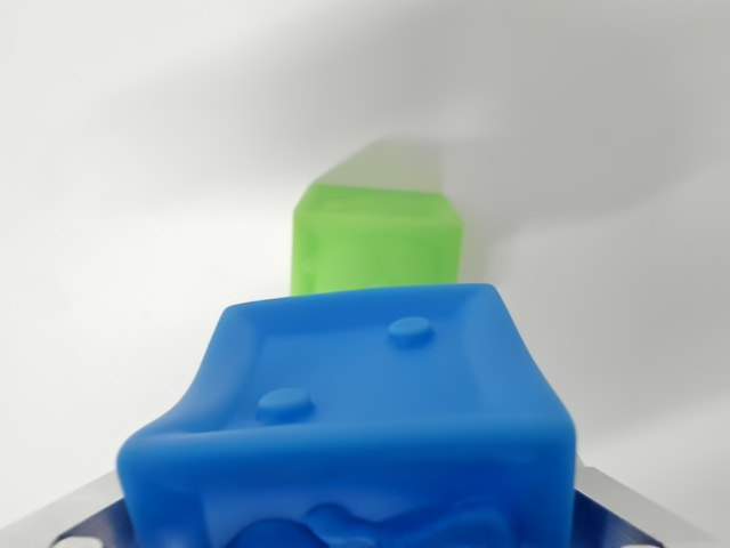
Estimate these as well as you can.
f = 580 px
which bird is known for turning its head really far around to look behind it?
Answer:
owls are known for turning their heads that far.
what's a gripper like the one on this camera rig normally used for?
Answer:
it's normally used for grabbing and holding things.
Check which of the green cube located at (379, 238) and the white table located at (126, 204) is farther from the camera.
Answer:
white table
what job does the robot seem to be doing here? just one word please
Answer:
stacking
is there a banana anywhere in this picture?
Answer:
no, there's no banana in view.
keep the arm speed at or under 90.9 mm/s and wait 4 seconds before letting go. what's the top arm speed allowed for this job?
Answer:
the top arm speed is 90.9 mm/s.
